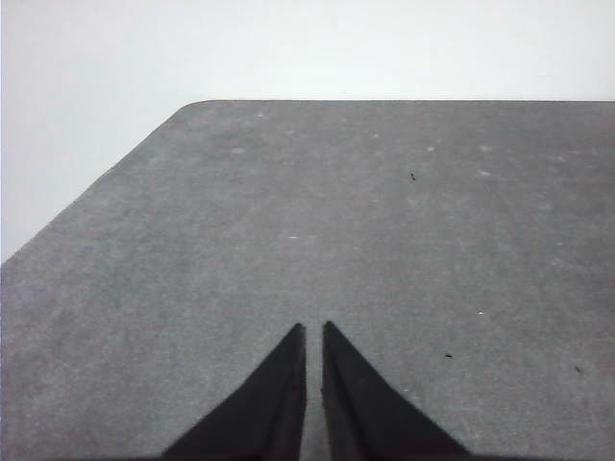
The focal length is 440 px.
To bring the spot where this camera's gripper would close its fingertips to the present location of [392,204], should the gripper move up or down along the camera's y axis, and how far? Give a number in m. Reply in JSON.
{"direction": "up", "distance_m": 0.056}

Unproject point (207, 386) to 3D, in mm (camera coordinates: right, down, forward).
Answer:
(-61, 89, 250)

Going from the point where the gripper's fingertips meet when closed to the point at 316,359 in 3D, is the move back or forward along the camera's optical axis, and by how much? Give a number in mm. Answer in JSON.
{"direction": "forward", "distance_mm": 139}

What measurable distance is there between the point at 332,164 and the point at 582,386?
32.9cm

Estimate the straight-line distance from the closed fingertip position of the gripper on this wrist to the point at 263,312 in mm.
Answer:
180

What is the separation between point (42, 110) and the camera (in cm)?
73.9

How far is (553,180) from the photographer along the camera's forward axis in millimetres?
454

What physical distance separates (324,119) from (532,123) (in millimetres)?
285

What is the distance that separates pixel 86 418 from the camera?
9.24 inches

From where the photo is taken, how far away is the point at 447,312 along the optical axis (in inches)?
11.63

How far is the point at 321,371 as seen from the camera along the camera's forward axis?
255 millimetres

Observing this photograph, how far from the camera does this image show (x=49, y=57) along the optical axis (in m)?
0.695

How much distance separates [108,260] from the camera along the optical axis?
0.353 meters

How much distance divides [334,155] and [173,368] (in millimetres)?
332

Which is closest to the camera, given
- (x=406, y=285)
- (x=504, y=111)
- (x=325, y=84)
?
(x=406, y=285)

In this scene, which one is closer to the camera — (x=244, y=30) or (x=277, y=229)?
(x=277, y=229)

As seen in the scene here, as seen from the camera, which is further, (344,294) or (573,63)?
(573,63)

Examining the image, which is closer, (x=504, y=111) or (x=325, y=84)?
(x=504, y=111)

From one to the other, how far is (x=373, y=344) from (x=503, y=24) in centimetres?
56.6

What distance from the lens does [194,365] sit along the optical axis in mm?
263

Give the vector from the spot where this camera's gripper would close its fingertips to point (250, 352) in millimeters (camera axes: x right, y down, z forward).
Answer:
(-41, 46, 146)

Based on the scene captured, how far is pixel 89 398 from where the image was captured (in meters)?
0.245

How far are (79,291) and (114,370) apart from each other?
0.090 metres

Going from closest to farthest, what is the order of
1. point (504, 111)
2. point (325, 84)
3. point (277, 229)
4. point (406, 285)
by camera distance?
point (406, 285)
point (277, 229)
point (504, 111)
point (325, 84)

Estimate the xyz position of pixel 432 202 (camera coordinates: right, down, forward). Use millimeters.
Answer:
(114, -28, 421)

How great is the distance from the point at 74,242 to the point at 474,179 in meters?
0.388

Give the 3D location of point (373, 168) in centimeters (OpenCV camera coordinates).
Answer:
(6.6, -7.0, 48.9)
